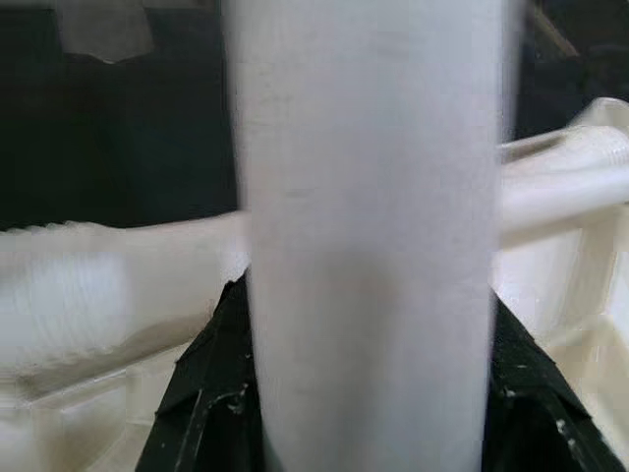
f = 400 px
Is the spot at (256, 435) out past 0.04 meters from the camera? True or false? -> True.
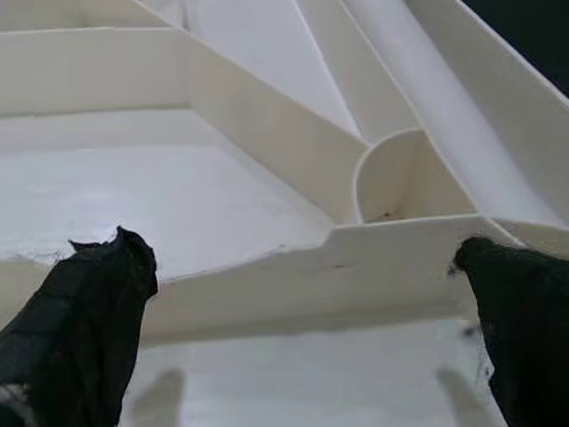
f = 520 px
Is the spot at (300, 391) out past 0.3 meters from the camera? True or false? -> False.
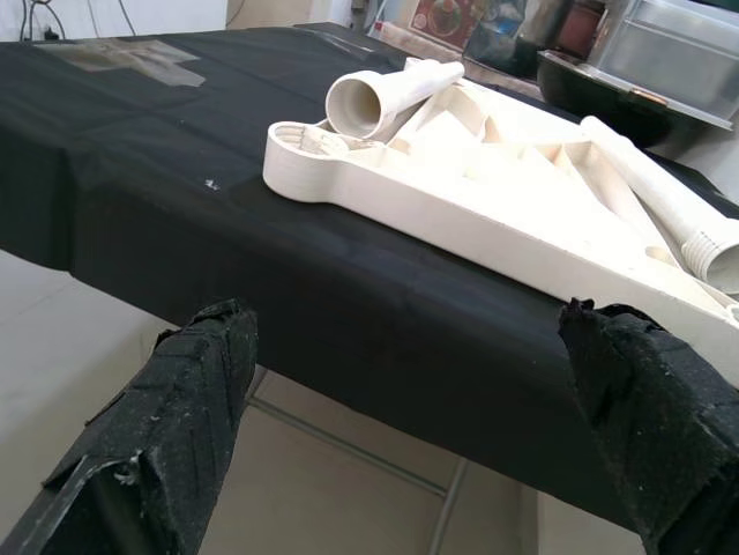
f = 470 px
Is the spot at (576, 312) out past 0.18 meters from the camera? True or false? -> False.
